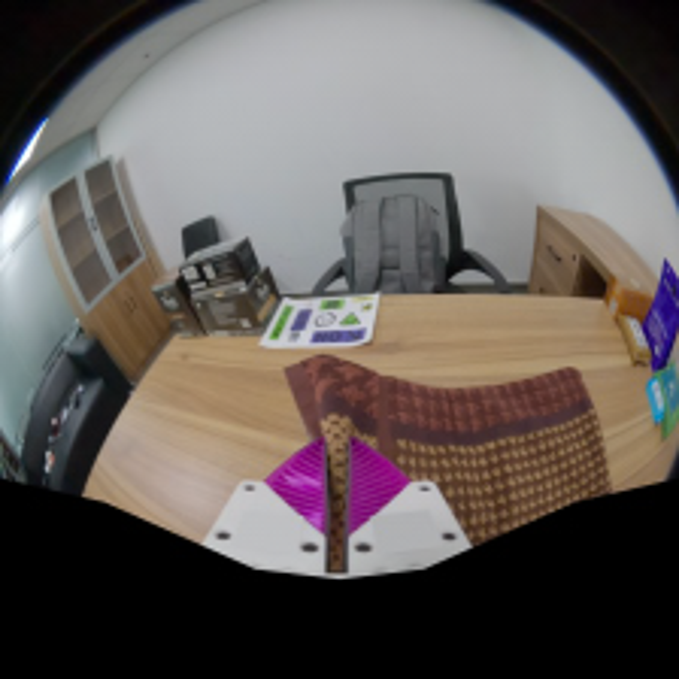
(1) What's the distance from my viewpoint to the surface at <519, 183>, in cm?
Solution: It's roughly 102.2 cm from the lens.
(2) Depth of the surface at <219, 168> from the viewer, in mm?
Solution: Maybe 1308 mm.
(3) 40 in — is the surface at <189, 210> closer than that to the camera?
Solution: no
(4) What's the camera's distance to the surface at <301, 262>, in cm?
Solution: 169.0 cm.
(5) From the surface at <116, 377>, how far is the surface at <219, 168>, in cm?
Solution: It comes to 150.1 cm.
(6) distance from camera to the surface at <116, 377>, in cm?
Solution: Depth: 122.1 cm.
